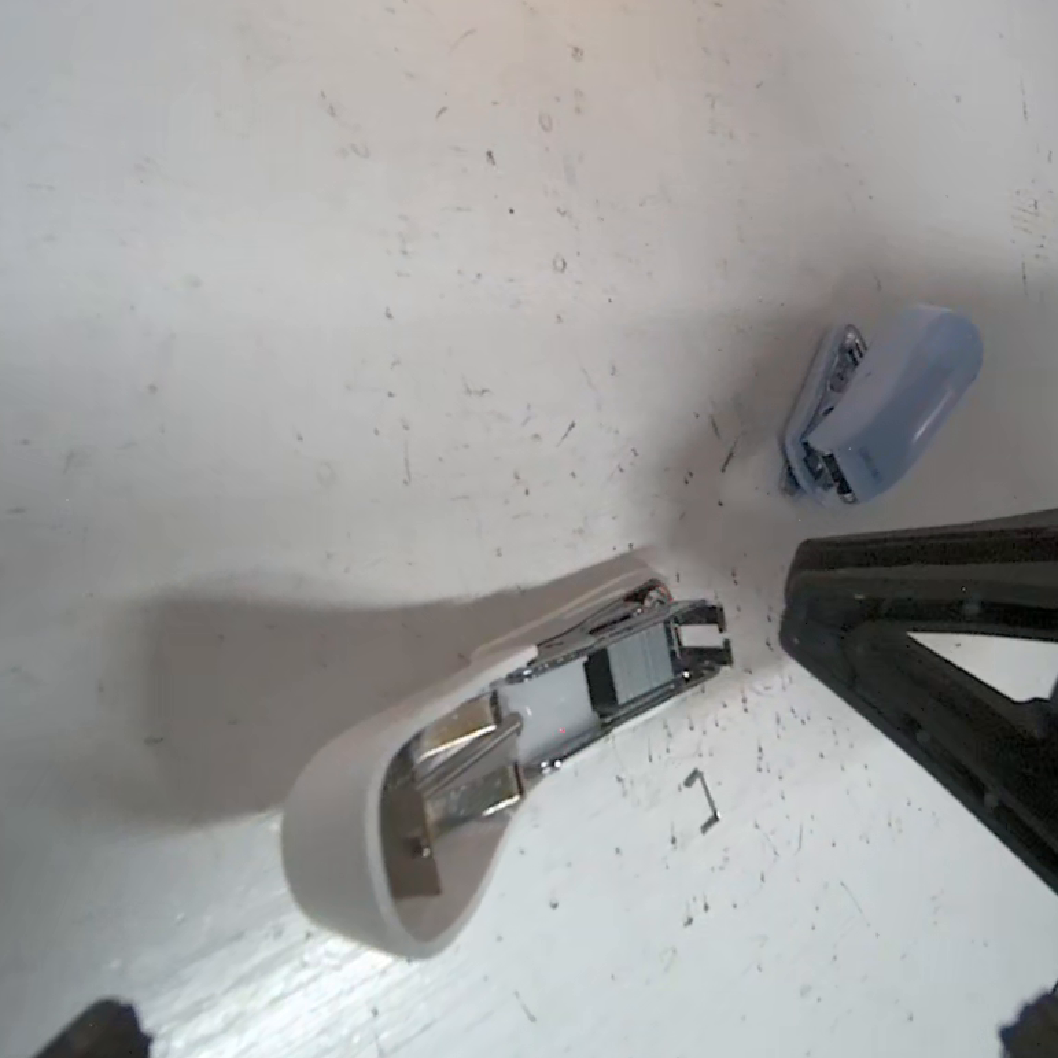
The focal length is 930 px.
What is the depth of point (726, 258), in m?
0.242
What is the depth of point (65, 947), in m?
0.120
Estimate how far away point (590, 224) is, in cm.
20.6
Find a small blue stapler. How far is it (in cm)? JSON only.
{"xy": [883, 406], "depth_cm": 23.6}
